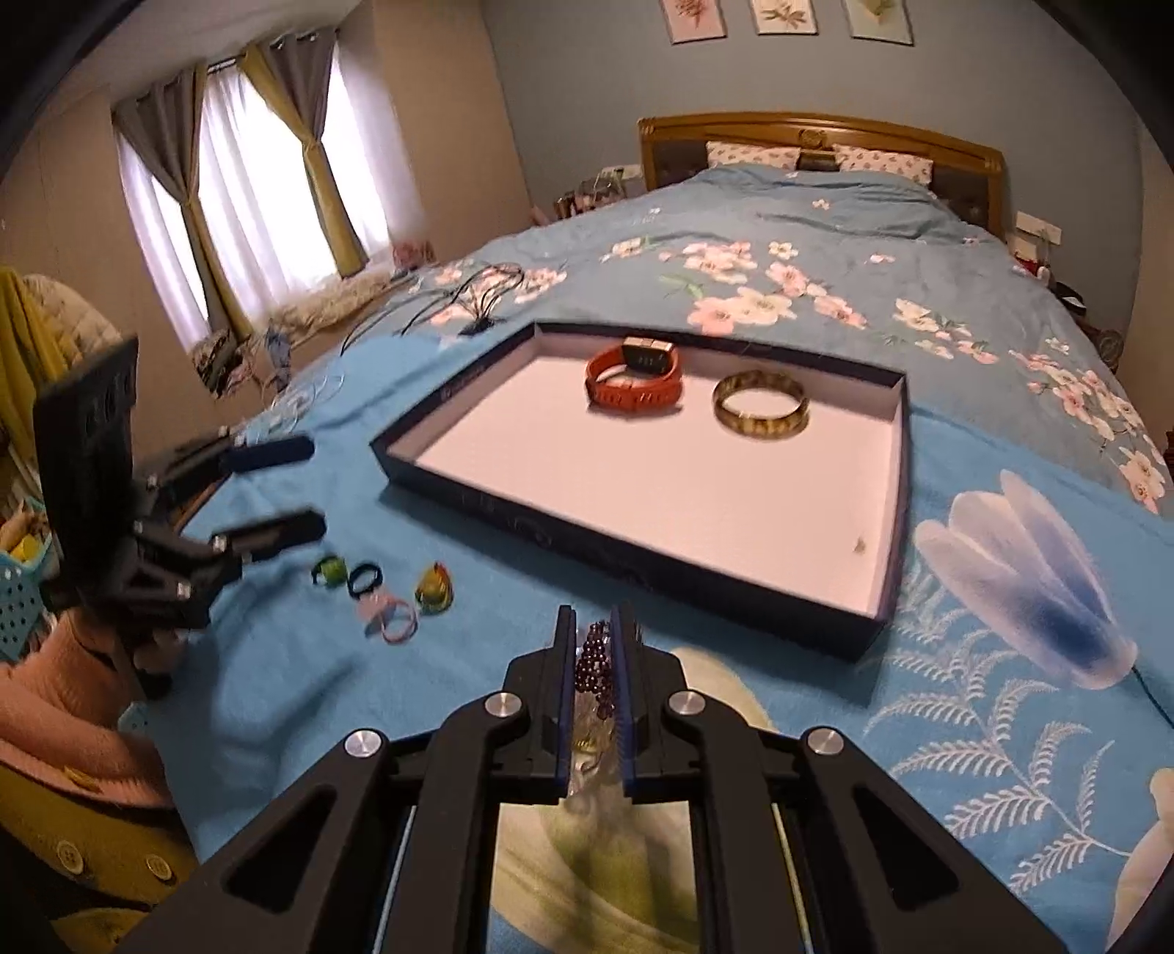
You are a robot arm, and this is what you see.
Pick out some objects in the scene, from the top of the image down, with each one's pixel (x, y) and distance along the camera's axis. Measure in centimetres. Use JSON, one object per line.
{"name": "patterned pillow", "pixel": [786, 158], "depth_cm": 136.5}
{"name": "gold bangle", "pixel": [792, 424], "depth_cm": 24.4}
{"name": "shallow white box", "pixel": [800, 538], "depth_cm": 19.5}
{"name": "green ring", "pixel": [332, 572], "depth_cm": 22.7}

